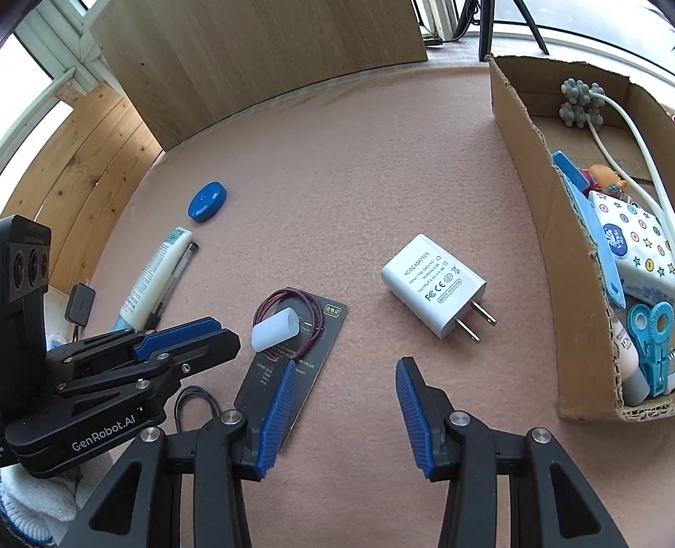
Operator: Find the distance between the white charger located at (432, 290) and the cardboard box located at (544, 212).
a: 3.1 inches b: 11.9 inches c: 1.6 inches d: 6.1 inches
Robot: a
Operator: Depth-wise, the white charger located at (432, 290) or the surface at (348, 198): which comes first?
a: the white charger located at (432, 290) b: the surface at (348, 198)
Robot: a
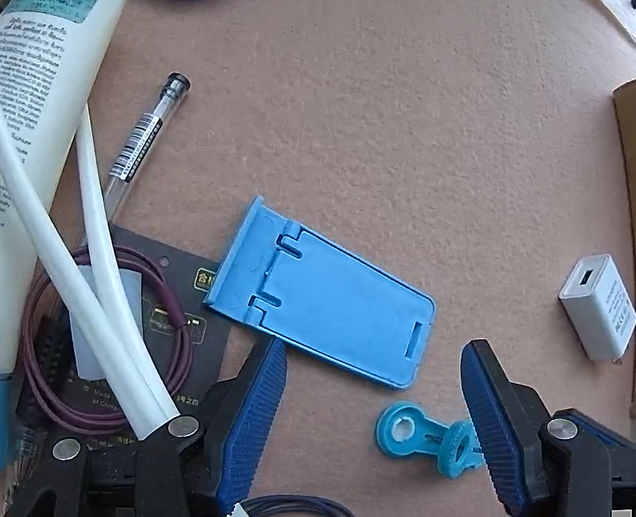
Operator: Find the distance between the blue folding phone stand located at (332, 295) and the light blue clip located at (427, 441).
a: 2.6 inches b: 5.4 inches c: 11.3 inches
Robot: a
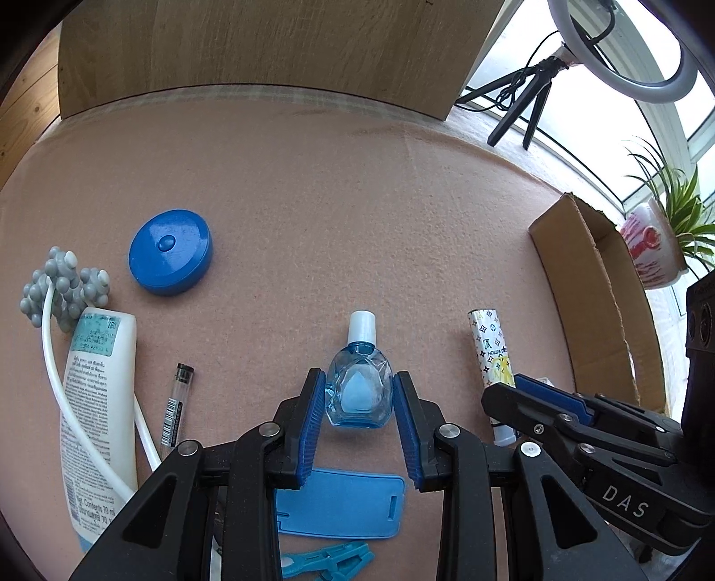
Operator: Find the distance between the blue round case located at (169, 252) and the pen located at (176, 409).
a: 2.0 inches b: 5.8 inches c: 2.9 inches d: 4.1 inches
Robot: c
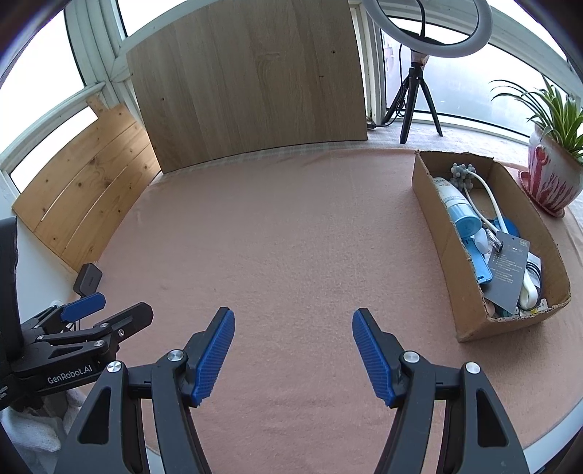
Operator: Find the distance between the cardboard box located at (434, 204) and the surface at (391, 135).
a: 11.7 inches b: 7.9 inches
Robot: a
